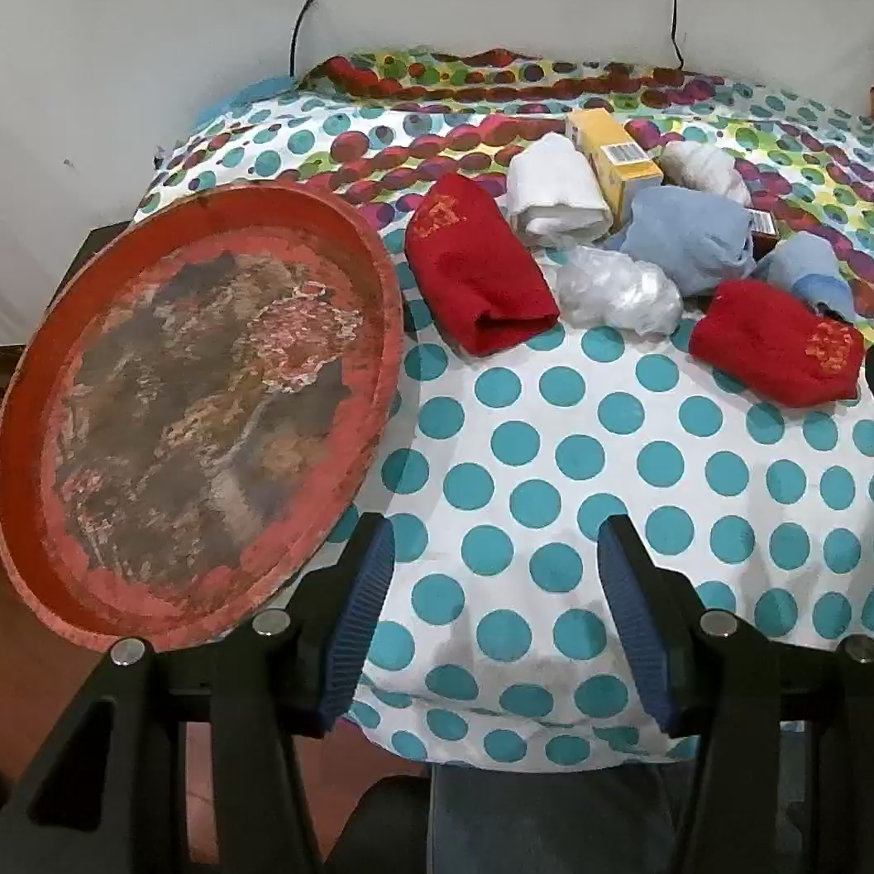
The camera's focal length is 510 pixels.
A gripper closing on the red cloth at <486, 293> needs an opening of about 5.8 centimetres.
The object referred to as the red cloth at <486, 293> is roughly 9.7 centimetres long.
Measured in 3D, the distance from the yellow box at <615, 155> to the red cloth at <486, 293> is 12.3 centimetres.
